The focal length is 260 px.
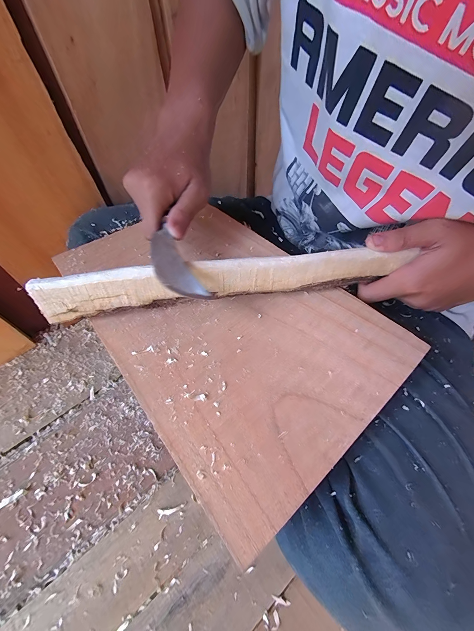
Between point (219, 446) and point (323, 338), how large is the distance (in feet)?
0.395

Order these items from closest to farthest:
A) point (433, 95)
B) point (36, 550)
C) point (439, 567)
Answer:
1. point (439, 567)
2. point (433, 95)
3. point (36, 550)

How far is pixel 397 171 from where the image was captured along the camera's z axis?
0.722ft

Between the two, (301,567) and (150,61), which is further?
(150,61)

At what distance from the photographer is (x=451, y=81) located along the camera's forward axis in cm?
16.2

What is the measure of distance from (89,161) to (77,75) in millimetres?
91

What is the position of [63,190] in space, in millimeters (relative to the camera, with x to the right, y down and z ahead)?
(-240, -173, 365)

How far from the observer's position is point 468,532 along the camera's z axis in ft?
0.509

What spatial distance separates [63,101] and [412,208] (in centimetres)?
39.7

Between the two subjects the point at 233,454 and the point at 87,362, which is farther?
the point at 87,362

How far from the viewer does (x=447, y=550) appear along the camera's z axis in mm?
145

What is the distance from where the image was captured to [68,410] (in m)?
0.420

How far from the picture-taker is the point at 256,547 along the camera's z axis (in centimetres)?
14.1

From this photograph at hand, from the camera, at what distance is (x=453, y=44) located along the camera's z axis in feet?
0.494

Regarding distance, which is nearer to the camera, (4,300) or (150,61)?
(150,61)

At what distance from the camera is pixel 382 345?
0.719 ft

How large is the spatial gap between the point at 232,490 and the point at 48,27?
453 millimetres

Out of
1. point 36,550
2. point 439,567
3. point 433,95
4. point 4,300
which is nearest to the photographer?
point 439,567

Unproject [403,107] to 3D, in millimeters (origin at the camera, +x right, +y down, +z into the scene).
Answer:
(120, -150, 190)

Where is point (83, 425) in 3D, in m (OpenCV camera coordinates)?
(-0.237, 0.170, 0.408)

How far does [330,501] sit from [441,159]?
257mm

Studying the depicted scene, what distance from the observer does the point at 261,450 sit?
0.558 feet

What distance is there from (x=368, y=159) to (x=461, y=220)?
89 mm
